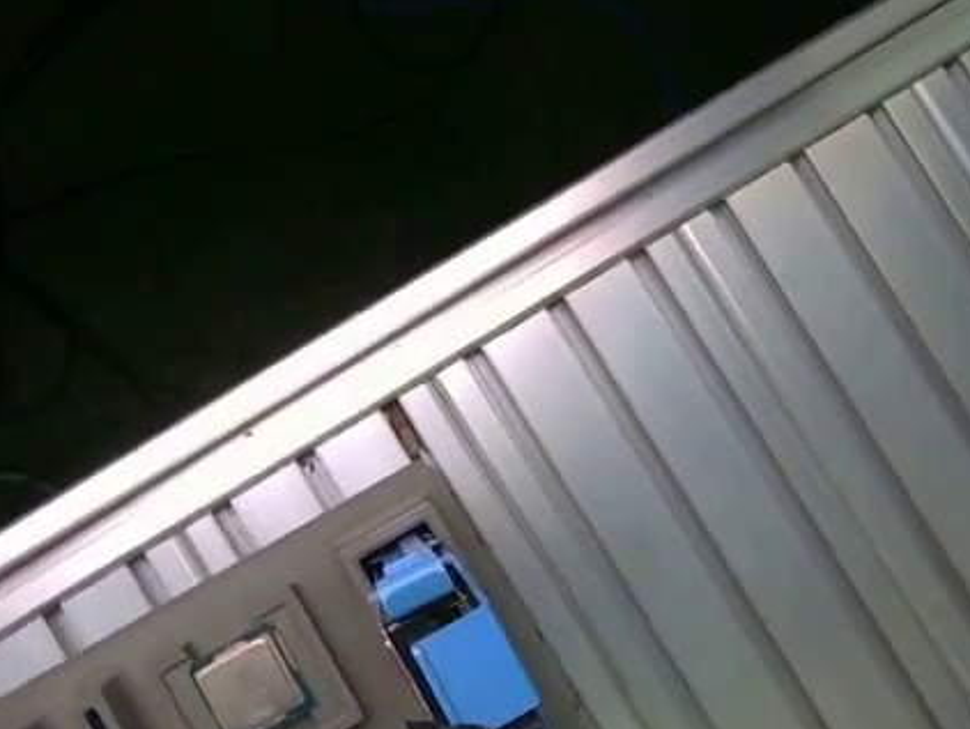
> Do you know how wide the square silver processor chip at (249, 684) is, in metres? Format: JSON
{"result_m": 0.034}
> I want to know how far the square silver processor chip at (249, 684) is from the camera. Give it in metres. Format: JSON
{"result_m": 0.342}
